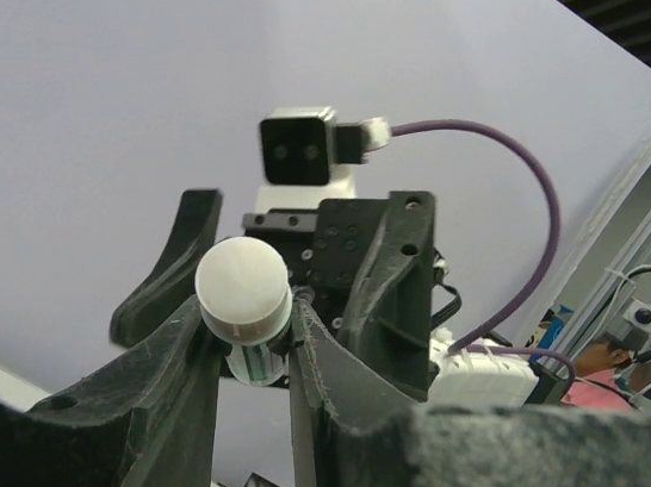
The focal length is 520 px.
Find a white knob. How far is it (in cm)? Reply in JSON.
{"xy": [241, 274], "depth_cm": 9.7}
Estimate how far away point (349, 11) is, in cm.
76.9
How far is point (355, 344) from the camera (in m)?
0.173
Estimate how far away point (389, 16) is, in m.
0.774
